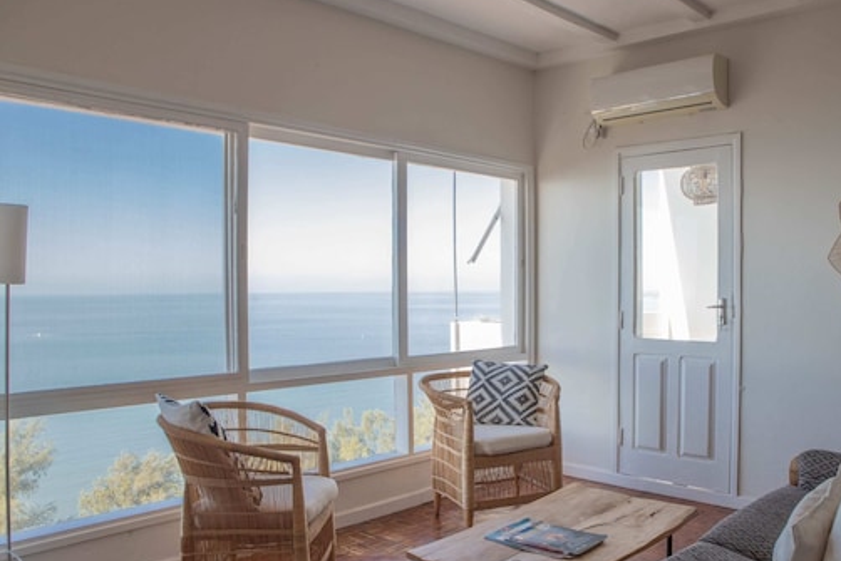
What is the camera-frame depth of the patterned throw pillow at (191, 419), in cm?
251.8
